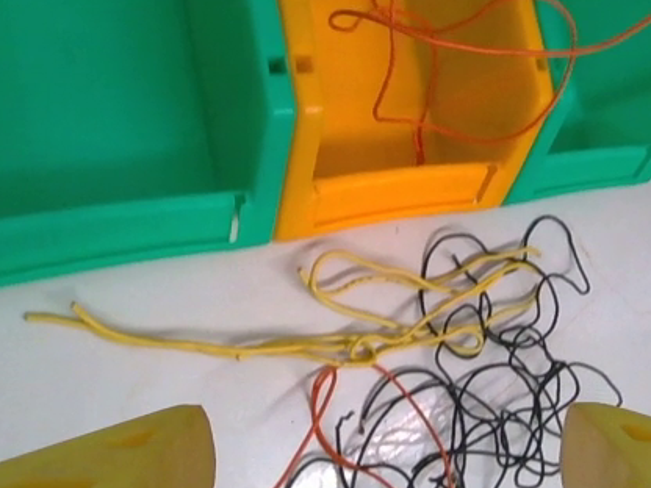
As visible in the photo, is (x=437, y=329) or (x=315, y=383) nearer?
(x=315, y=383)

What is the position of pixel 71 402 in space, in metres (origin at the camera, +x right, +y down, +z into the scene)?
(-0.095, 0.059, 0.242)

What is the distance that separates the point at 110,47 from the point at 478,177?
170mm

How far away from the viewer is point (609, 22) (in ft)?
1.094

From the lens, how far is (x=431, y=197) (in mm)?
276

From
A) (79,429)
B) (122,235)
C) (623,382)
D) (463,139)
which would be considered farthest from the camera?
(623,382)

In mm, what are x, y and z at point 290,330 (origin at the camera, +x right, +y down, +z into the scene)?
(-15, 39, 281)

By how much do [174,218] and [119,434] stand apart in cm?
14.3

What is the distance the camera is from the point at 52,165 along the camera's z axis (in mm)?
246

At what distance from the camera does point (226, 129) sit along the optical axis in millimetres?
246

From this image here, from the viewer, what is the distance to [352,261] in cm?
29.8

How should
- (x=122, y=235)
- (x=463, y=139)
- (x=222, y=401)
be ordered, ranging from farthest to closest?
(x=463, y=139)
(x=222, y=401)
(x=122, y=235)

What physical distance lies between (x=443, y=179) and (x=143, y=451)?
0.698ft

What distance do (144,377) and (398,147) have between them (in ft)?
0.522

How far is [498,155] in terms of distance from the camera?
0.280 metres

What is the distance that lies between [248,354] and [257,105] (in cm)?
10.8

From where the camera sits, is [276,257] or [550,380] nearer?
[276,257]

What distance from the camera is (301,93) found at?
206 mm

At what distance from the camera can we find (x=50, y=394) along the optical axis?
9.45 inches

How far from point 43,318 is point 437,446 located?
0.618ft

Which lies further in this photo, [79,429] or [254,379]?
[254,379]

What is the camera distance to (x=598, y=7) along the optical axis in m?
0.337

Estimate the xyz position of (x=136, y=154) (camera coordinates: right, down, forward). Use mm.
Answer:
(-77, -37, 259)
